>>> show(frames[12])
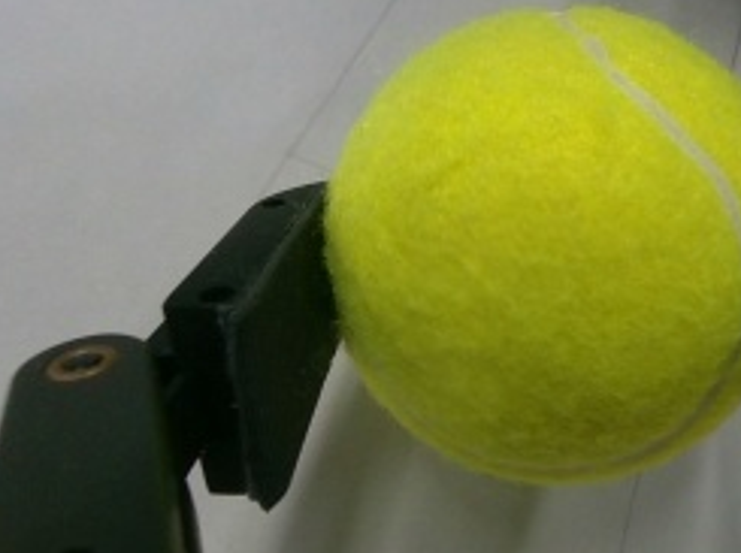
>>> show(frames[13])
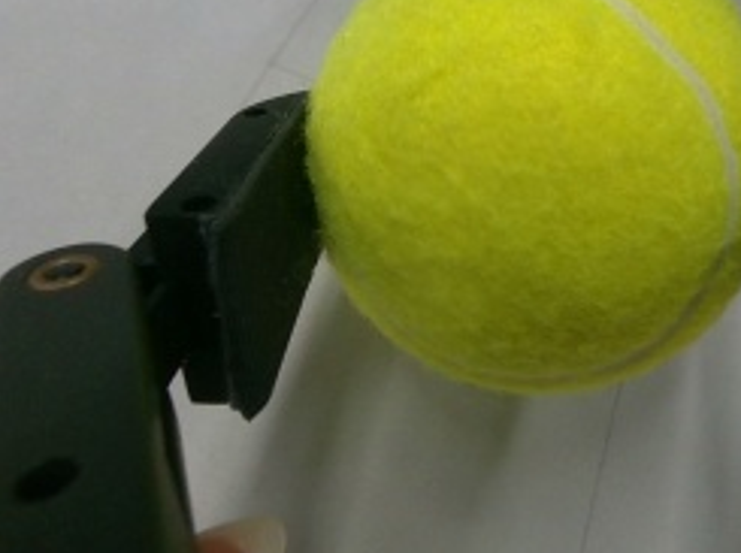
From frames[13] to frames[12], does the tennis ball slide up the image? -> No
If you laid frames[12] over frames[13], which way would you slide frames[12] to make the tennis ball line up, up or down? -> Up
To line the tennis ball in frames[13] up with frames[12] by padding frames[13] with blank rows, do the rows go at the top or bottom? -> Top
